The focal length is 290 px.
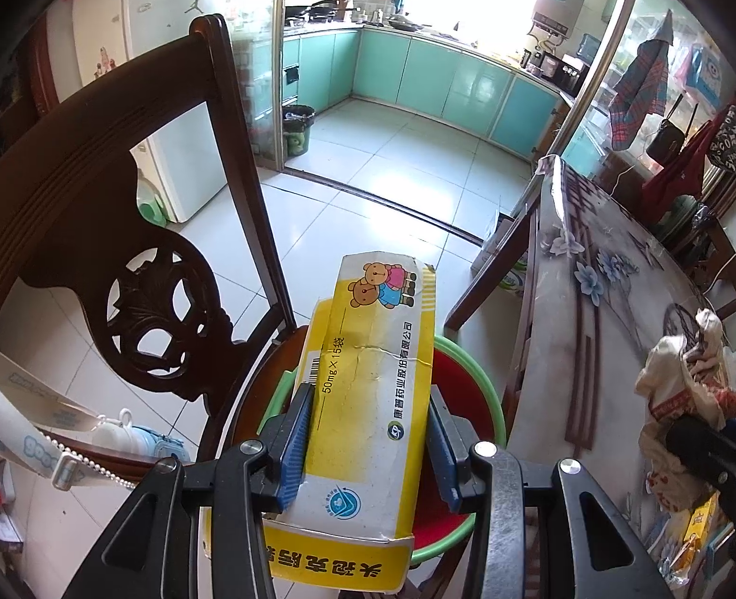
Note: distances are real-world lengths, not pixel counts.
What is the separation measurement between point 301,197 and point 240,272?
1.737 ft

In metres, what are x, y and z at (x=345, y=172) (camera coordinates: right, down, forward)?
(-0.129, -0.727, 1.570)

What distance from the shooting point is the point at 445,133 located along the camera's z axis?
208.5 cm

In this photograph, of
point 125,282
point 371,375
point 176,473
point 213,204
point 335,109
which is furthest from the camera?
point 335,109

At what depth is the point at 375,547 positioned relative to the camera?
0.069m

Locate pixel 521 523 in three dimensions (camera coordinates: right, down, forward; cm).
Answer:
(3.5, 5.0, 4.5)

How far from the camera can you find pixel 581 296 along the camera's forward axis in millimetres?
285

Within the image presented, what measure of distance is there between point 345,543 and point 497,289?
135.2 centimetres

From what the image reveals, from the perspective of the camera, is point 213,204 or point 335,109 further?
point 335,109

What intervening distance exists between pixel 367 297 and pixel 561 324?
0.252 meters

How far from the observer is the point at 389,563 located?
6.7 centimetres

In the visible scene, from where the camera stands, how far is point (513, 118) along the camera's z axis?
182.7 centimetres

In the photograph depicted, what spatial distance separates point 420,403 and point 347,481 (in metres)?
0.038

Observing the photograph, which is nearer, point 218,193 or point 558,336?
point 558,336

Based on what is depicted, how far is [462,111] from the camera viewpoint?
202.2 cm

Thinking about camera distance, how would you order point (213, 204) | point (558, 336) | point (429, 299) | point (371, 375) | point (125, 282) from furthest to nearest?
point (213, 204), point (558, 336), point (125, 282), point (429, 299), point (371, 375)

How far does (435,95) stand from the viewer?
2.009 metres

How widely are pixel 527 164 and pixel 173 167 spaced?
2529mm

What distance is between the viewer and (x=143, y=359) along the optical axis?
0.767ft

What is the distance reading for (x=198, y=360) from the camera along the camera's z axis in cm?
32.4

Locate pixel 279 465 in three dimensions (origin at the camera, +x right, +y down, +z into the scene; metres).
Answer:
(-0.025, 0.046, 0.071)

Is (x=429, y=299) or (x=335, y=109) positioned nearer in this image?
(x=429, y=299)

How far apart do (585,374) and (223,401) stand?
0.482m
